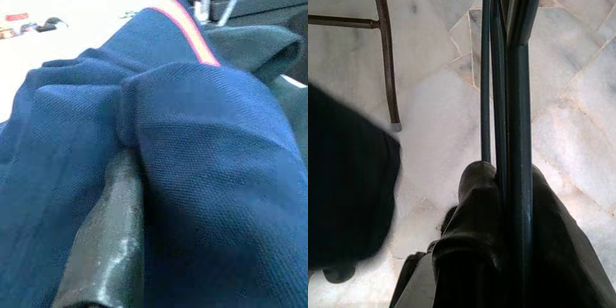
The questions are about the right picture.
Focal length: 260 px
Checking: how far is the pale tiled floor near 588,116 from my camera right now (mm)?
637 millimeters, roughly.

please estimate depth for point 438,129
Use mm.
Approximately 636 millimeters.

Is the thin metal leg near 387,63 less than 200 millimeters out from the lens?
no

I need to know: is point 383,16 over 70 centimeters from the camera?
no

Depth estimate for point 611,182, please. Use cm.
I'd say 61.9 centimeters.

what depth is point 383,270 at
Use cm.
Depth: 60.0 centimeters.

